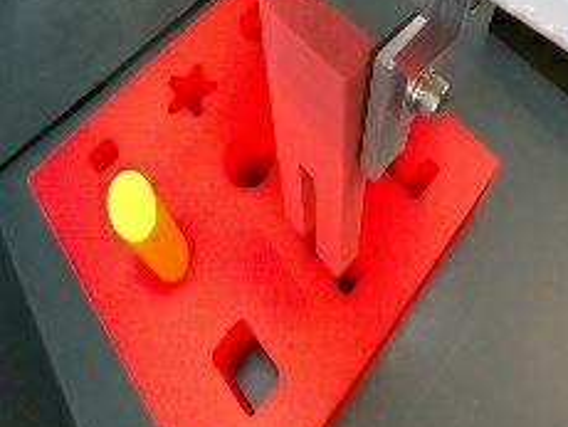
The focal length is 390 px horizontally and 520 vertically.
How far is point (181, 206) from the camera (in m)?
0.25
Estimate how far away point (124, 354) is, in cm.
22.0
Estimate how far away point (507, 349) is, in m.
0.26
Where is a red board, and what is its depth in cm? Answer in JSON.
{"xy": [250, 277], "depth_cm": 23.2}
